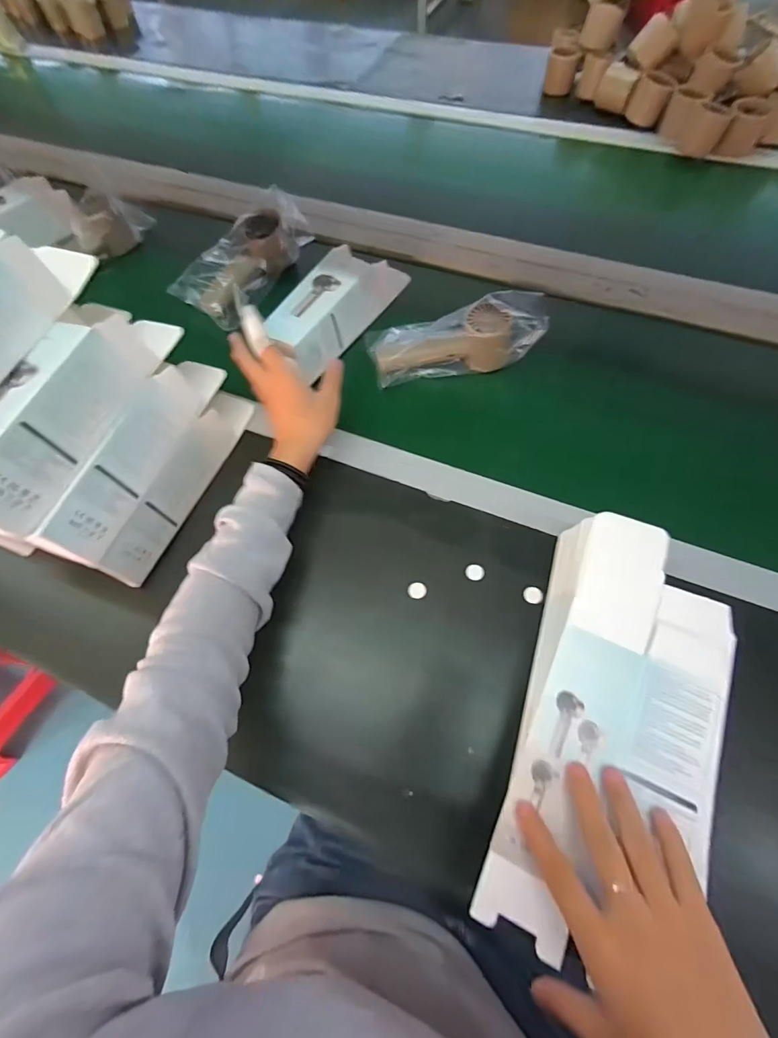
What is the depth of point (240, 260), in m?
0.558
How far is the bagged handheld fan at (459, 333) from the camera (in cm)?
52.0
